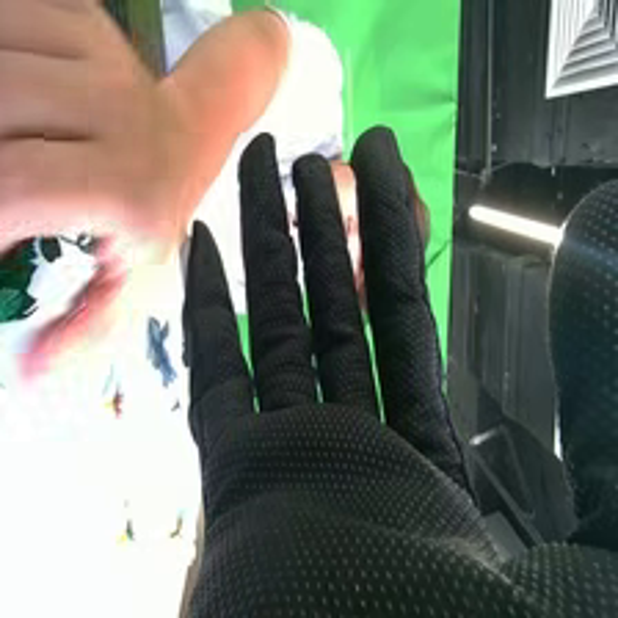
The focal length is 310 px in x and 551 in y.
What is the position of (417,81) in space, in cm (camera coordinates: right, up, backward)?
(51.6, 62.0, -151.7)

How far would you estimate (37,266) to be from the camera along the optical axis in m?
0.182

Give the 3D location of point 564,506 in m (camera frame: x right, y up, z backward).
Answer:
(2.128, -0.951, -2.610)

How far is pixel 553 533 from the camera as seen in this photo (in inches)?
108.58

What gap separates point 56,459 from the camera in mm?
185

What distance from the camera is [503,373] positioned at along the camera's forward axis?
2.759 meters

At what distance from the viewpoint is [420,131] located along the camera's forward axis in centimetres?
154.5

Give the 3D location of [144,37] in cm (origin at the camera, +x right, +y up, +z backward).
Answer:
(-20.4, 18.4, -37.5)

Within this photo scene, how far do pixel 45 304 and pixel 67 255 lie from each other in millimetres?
27

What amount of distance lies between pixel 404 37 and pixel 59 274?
5.227 ft

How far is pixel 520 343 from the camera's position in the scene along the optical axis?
252.1cm

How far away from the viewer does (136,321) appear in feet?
0.948

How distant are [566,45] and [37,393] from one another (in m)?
2.453

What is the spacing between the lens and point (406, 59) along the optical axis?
150.0 cm

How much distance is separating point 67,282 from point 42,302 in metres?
0.021

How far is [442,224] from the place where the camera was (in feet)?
5.240
